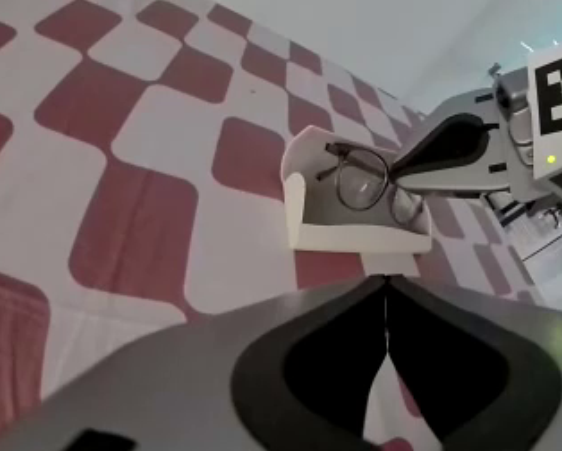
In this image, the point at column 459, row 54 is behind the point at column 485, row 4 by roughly 25.5 centimetres.
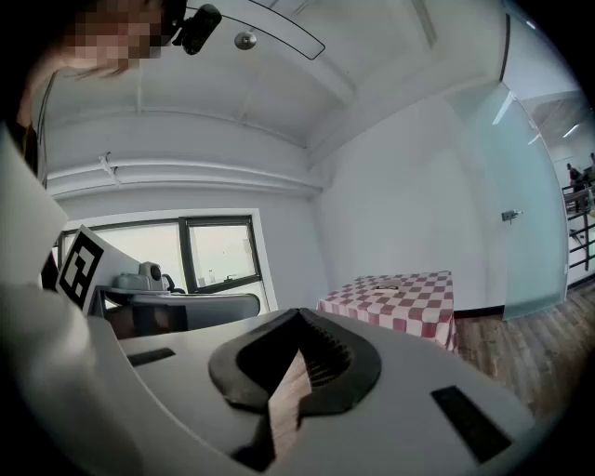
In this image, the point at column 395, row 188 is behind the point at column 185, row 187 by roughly 20.4 centimetres.
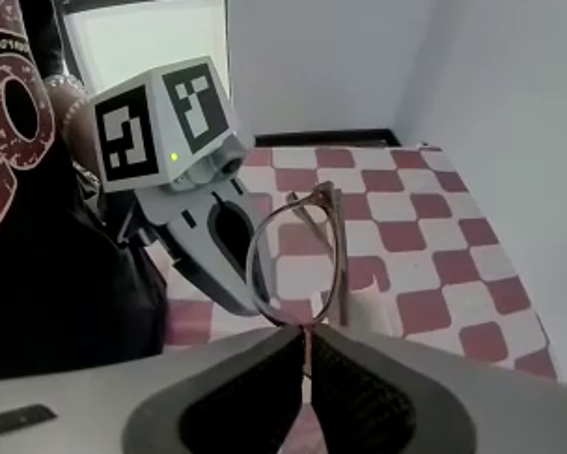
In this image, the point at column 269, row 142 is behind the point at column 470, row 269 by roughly 122.5 centimetres.
